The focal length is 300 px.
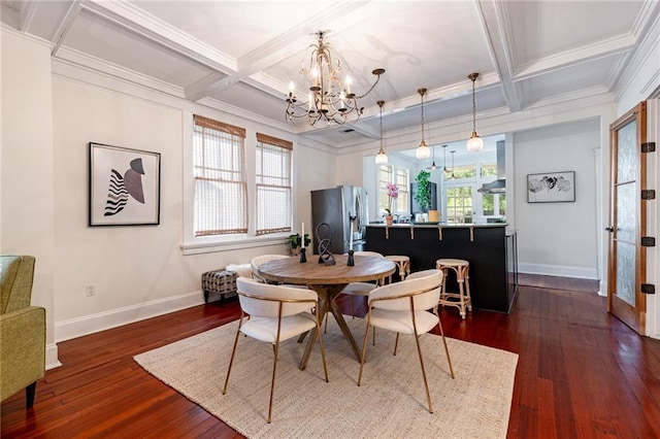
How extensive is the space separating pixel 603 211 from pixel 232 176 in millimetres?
4997

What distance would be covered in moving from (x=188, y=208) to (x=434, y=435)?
346 cm

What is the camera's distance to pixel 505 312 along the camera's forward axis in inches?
135

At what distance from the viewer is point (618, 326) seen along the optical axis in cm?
299

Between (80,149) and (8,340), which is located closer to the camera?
(8,340)

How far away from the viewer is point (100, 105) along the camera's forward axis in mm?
3029

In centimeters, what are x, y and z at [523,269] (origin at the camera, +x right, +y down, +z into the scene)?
(365, 95, 568)

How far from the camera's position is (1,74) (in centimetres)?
212

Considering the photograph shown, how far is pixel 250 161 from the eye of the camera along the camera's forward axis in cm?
456

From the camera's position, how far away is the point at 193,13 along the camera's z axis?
2316mm

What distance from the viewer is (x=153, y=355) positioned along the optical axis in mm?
2482

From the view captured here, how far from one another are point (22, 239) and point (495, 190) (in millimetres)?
6689

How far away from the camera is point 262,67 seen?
2.92 m

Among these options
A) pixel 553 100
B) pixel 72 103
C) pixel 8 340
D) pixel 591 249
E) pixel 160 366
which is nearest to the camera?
pixel 8 340

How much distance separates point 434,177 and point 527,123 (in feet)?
15.5

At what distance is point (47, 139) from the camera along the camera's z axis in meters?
2.33

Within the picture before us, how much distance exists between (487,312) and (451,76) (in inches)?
108

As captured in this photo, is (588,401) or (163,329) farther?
(163,329)

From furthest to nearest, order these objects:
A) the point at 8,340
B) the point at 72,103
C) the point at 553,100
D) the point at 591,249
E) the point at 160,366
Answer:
1. the point at 591,249
2. the point at 553,100
3. the point at 72,103
4. the point at 160,366
5. the point at 8,340

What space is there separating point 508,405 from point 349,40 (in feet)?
9.75

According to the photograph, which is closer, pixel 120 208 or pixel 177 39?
pixel 177 39

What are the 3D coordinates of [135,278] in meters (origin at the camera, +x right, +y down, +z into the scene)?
(-2.14, 0.65, 3.31)

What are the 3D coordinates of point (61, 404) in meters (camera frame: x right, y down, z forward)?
(-1.66, 1.14, 1.86)
